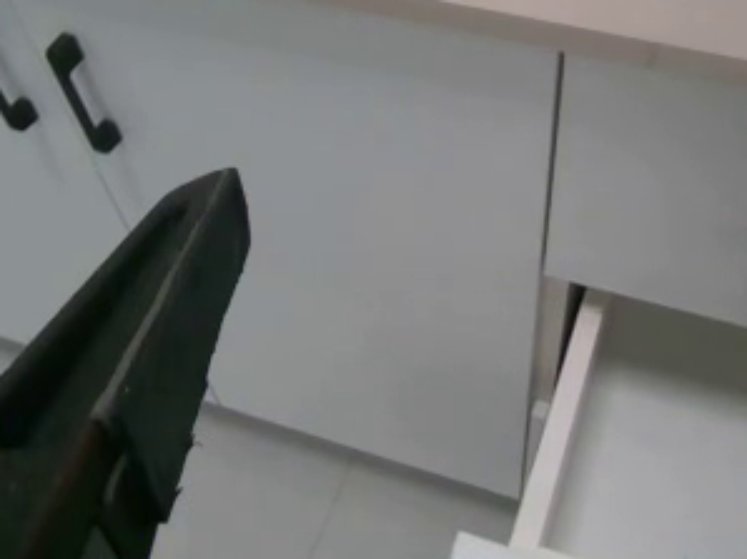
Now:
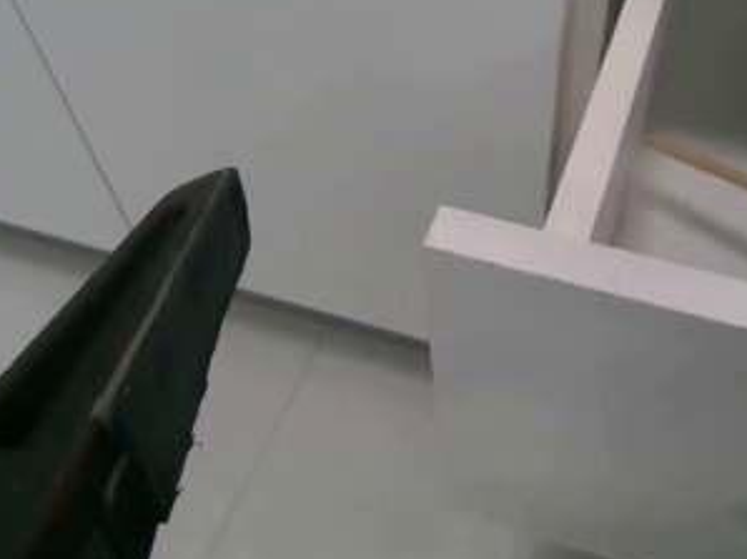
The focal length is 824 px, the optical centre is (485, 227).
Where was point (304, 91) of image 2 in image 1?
[355, 340]
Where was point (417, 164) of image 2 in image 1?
[434, 384]
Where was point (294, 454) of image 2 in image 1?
[334, 558]
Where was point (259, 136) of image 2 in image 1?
[319, 357]
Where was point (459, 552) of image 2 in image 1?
out of view
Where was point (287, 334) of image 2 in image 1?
[324, 456]
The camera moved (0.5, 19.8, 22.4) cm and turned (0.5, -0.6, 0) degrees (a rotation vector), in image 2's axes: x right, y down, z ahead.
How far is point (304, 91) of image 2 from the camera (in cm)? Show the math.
Match in image 1: (355, 340)
Lens distortion: small
With the camera's turn undone = (355, 340) rotated by (-0.5, 0.6, 0) degrees = (364, 347)
Disparity in y = 347 - 91 = 256 px
Pixels from centre = 347 - 227 = 120 px
Depth = (focal length * move down - pixels from centre * move ahead) / disparity = (824 * 19.8 - 120 * 22.4) / 256 = (16315.2 - 2688) / 256 = 13627.2 / 256 = 53.2 cm
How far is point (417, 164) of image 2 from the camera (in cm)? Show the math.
Match in image 1: (434, 384)
Lens distortion: small
With the camera's turn undone = (434, 384) rotated by (-0.5, 0.6, 0) degrees = (443, 391)
Disparity in y = 391 - 164 = 227 px
Pixels from centre = 391 - 227 = 164 px
Depth = (focal length * move down - pixels from centre * move ahead) / disparity = (824 * 19.8 - 164 * 22.4) / 227 = (16315.2 - 3673.6) / 227 = 12641.6 / 227 = 55.7 cm
